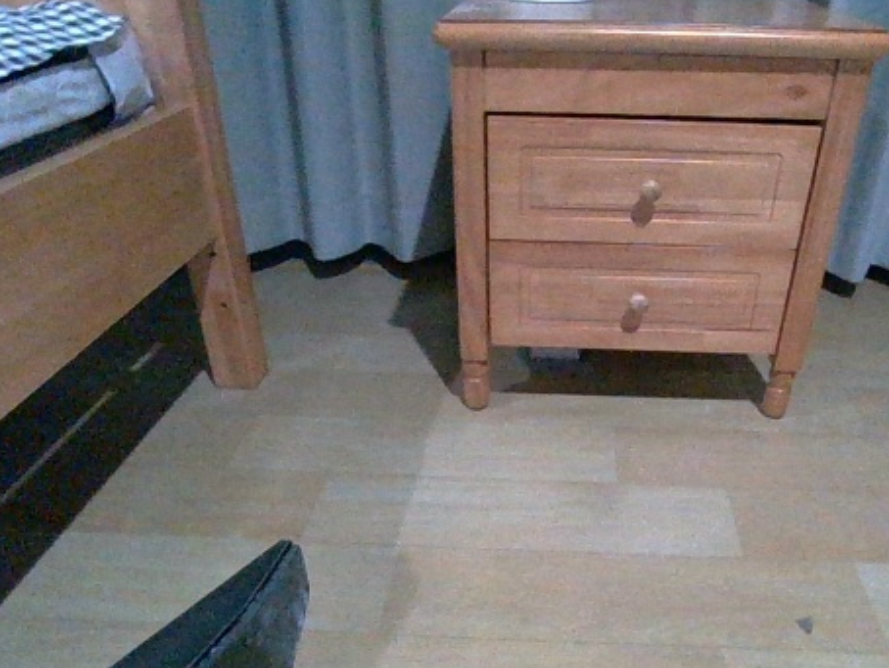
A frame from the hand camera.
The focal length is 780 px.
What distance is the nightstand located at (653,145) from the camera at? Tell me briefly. 34.6 inches.
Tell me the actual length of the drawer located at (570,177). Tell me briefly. 14.4 inches, roughly.
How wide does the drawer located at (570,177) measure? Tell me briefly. About 5.3 inches.
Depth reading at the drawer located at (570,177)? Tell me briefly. 35.5 inches from the camera.
